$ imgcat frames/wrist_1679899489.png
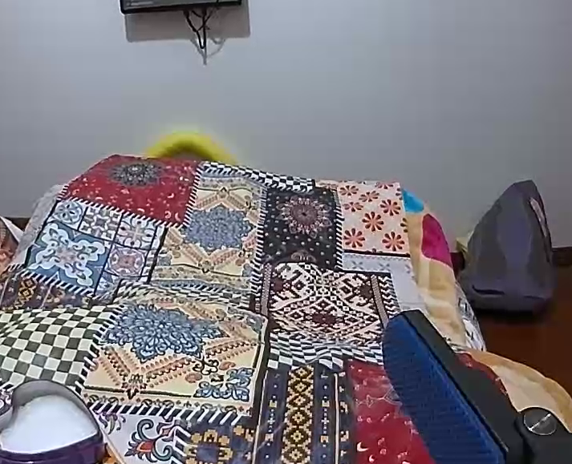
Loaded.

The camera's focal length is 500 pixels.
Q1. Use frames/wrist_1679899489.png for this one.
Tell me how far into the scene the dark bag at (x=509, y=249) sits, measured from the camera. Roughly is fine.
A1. 152 centimeters.

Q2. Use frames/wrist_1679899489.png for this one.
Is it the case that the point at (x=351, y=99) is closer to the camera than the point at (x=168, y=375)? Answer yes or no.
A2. No

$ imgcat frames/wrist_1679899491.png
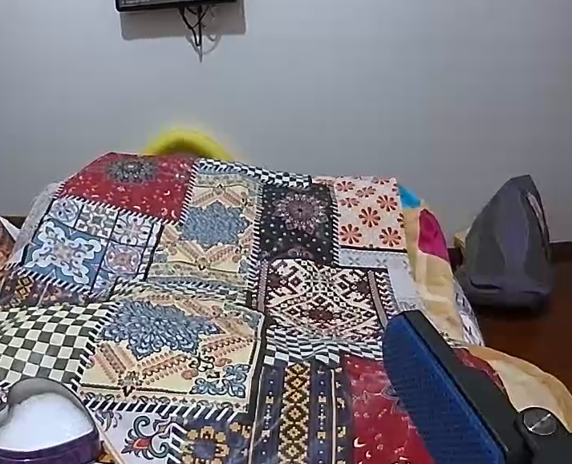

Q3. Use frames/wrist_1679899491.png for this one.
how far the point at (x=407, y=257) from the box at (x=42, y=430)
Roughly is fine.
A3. About 68 centimeters.

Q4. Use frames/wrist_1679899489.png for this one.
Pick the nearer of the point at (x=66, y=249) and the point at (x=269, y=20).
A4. the point at (x=66, y=249)

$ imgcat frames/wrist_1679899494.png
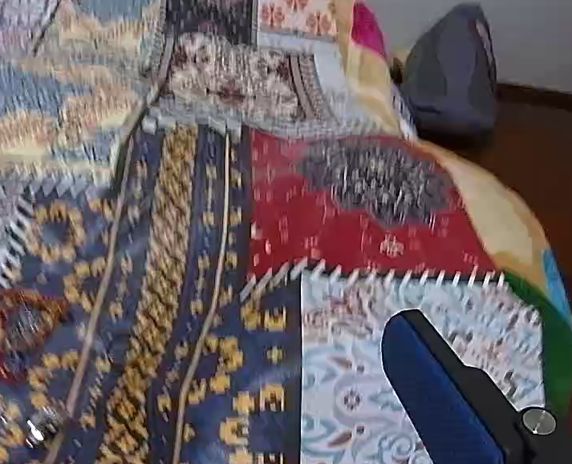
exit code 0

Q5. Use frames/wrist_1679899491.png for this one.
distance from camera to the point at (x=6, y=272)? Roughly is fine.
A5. The depth is 70 centimeters.

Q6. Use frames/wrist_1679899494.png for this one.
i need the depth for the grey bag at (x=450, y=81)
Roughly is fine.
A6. It's roughly 140 centimeters from the lens.

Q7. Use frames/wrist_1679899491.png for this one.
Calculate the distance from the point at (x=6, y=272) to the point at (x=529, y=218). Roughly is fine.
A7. Somewhere around 152 centimeters.

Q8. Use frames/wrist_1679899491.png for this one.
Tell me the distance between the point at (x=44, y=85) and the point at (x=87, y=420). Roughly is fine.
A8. I get 153 centimeters.

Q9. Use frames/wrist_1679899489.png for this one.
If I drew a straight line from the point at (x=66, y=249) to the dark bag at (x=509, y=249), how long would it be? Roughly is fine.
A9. Best guess: 134 centimeters.

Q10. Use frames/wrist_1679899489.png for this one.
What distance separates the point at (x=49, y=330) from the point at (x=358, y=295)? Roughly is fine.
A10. roughly 48 centimeters

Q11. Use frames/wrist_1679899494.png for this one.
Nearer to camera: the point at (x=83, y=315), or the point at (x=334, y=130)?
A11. Looks like the point at (x=83, y=315).

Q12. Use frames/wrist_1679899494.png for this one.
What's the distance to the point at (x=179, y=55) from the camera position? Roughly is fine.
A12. 64 centimeters, roughly.

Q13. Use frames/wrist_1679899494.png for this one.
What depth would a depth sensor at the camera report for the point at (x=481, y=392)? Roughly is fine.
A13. Depth: 9 centimeters.

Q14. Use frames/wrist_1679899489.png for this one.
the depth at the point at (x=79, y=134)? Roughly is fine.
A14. 165 centimeters.

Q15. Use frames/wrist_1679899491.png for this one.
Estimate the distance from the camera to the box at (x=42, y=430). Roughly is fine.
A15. Close to 37 centimeters.

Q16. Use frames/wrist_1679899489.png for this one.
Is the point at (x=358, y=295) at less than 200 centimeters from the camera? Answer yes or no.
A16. Yes

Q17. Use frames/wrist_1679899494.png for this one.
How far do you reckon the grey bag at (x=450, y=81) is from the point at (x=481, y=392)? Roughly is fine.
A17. 147 centimeters

